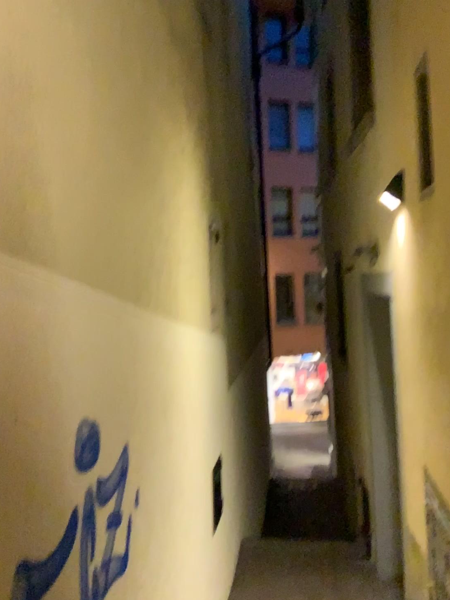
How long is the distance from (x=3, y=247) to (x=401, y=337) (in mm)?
2622

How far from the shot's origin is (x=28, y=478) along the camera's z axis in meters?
1.68

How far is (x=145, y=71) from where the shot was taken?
3.06m

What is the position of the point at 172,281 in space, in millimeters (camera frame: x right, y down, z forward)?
(-283, -101, 3598)

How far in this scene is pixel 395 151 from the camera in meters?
4.36

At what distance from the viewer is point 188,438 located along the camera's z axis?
408cm

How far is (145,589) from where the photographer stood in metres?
2.97

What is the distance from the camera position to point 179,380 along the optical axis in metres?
3.76

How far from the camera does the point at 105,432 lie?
2.37 metres

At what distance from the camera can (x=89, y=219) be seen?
86.4 inches

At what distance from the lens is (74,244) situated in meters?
2.04

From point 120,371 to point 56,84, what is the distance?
3.77 ft

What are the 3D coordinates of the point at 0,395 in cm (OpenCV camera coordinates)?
(-51, 22, 151)

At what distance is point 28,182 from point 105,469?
3.54 ft

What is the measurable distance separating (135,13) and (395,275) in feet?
7.66

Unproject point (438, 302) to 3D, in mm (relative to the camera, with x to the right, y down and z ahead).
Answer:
(1038, 14, 3213)

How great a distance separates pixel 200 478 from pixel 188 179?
6.45 ft
